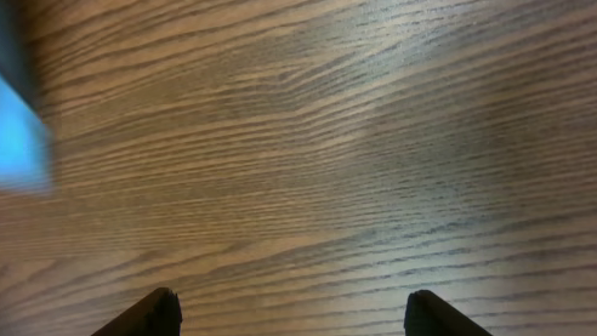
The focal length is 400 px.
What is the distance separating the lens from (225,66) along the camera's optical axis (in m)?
0.208

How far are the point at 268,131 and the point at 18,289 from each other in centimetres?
30.6

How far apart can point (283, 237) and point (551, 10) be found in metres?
0.167

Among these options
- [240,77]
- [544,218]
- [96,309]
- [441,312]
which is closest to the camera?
[441,312]

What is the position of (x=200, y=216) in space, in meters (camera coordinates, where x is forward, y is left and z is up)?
(0.248, 0.062, -0.031)

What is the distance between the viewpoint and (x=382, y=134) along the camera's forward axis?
191 millimetres

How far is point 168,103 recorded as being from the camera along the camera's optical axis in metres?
0.228

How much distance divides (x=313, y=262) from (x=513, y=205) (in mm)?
109

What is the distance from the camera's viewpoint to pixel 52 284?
329 mm

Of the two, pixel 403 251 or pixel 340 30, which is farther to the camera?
pixel 403 251

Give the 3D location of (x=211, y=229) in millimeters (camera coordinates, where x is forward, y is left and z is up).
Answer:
(248, 55, -39)

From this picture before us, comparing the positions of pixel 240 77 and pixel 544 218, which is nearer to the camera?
pixel 544 218

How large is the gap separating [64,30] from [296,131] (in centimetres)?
15.9

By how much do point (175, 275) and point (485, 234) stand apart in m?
0.199

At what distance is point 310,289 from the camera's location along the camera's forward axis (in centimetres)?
23.6

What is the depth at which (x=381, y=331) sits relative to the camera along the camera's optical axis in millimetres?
229

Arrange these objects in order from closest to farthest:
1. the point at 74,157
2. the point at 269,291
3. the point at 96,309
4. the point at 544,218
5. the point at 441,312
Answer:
the point at 441,312 < the point at 544,218 < the point at 269,291 < the point at 74,157 < the point at 96,309

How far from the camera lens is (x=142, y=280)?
0.943 ft

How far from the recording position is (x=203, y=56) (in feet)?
0.688

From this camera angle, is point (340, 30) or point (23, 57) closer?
point (340, 30)

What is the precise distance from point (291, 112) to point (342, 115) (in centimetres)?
2.7

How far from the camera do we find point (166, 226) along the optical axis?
26.1 centimetres

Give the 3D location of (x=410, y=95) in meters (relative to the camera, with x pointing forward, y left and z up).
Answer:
(0.180, -0.051, 0.033)
